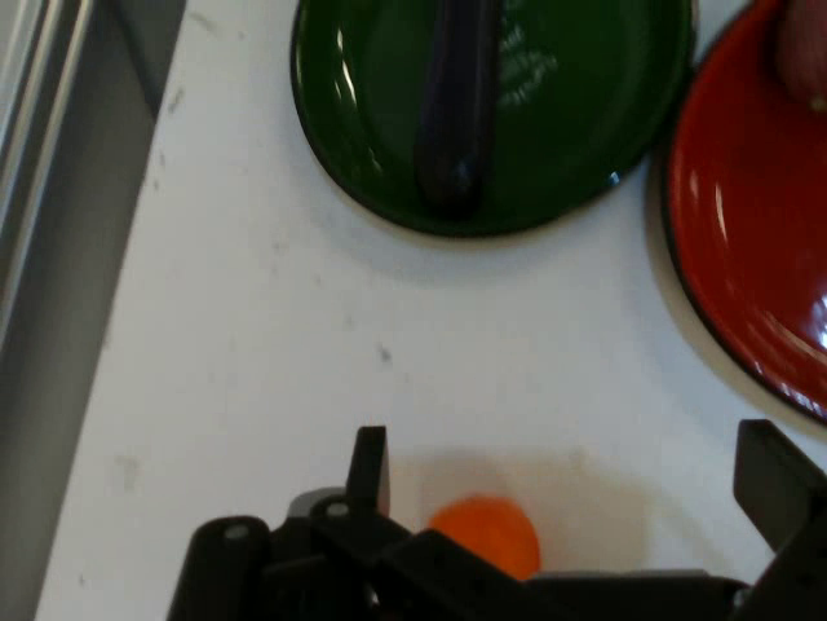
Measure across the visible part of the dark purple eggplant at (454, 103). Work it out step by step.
Real size ≈ 3.9 cm
Opposite edges: (425, 98), (493, 110)
Size in pixels = √((493 − 425)² + (110 − 98)²) = 69 px
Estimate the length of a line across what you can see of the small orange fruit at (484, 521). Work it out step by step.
Real size ≈ 5.2 cm
Opposite edges: (452, 502), (539, 555)
Size in pixels = √((539 − 452)² + (555 − 502)²) = 102 px
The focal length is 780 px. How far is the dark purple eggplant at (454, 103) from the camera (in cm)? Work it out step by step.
Distance = focal length × real size / size in pixels = 780 × 3.9 / 69 = 44.1 cm
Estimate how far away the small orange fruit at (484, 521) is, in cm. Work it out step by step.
Distance = focal length × real size / size in pixels = 780 × 5.2 / 102 = 39.8 cm
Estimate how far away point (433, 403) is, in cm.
44.1
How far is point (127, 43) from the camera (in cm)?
76.5
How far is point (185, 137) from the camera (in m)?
0.512
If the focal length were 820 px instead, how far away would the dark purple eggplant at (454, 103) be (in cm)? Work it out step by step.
Distance = focal length × real size / size in pixels = 820 × 3.9 / 69 = 46.3 cm
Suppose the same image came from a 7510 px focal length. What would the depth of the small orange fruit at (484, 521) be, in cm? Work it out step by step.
Distance = focal length × real size / size in pixels = 7510 × 5.2 / 102 = 382.9 cm
